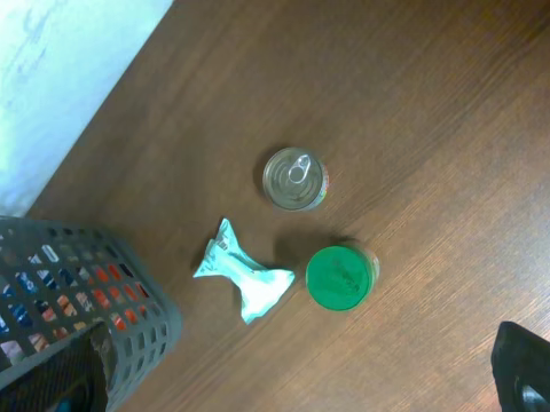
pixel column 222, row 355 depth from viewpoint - 51 centimetres
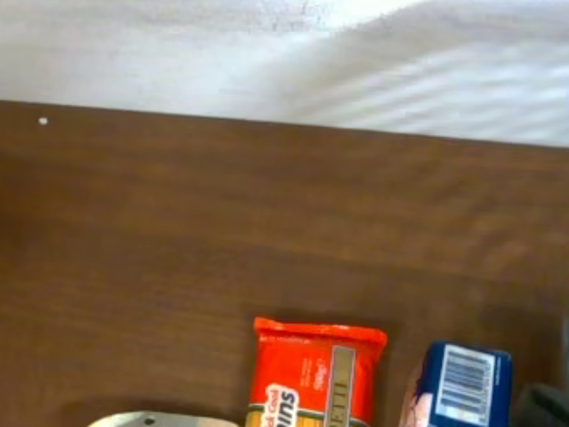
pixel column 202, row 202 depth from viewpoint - 53 centimetres
